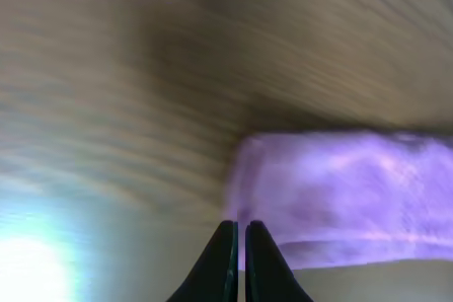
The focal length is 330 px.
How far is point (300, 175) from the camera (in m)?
0.24
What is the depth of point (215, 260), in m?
0.07
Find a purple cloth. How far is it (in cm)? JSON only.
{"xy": [362, 197], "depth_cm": 26.3}
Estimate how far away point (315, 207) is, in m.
0.25
